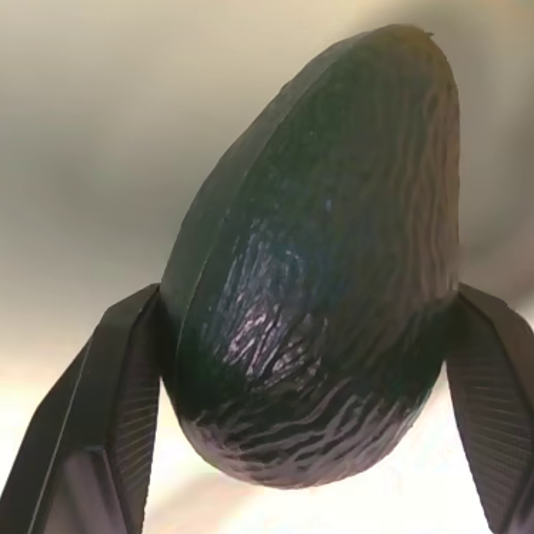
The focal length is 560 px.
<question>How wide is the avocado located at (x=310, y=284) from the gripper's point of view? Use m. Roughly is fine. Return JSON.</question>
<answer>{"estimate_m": 0.06}</answer>
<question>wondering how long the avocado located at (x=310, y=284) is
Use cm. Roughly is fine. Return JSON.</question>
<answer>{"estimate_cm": 9}</answer>
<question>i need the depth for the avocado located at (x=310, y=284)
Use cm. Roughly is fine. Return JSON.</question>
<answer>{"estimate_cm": 10}</answer>
